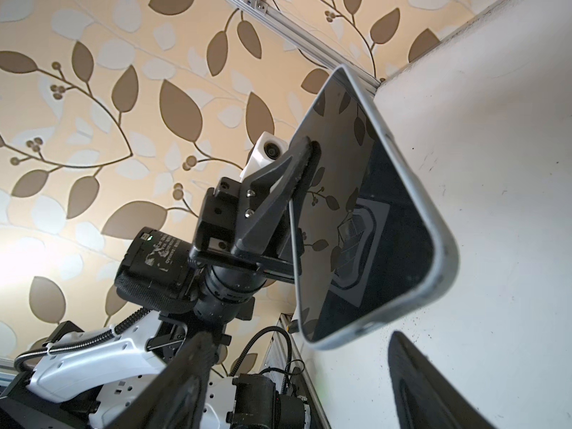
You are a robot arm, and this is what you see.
proximity winner the spot at pixel (380, 309) vs the spot at pixel (207, 328)	the spot at pixel (380, 309)
measured depth of the spot at pixel (396, 384)	8.6 cm
the spot at pixel (105, 49) depth estimate	60.4 cm
the spot at pixel (444, 31) depth value	48.9 cm
